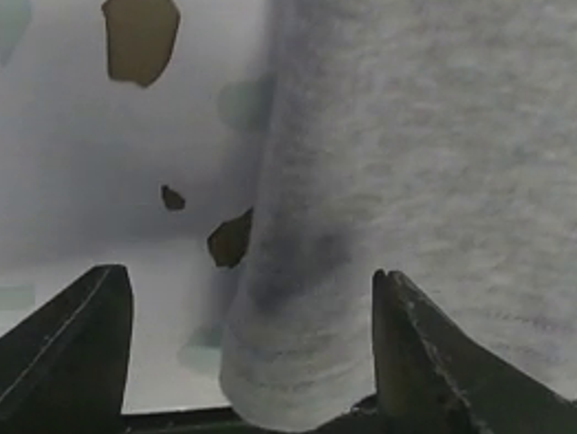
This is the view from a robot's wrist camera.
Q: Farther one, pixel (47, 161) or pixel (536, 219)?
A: pixel (536, 219)
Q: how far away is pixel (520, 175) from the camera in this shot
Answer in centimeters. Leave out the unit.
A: 17.0
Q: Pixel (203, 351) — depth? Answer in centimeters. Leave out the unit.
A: 18.1
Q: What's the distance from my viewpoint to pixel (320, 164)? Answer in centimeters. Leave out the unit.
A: 15.2
